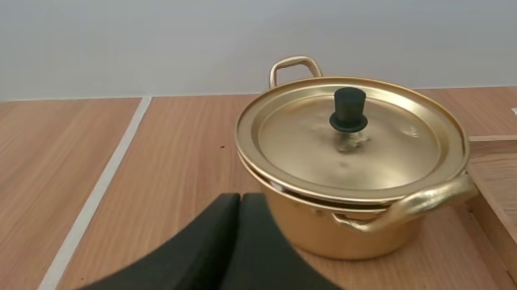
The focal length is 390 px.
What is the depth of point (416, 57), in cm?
48.4
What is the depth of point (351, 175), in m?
0.243
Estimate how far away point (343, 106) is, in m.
0.273
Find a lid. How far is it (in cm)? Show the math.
Pixel: (354, 140)
Opposite edges: (239, 118), (465, 163)
Span in pixels = √((465 − 239)² + (163 − 118)²) = 230 px
Actual span ≈ 16.5 cm
Distance from the camera = focal length × actual span / span in pixels = 390 × 16.5 / 230 = 28.0 cm
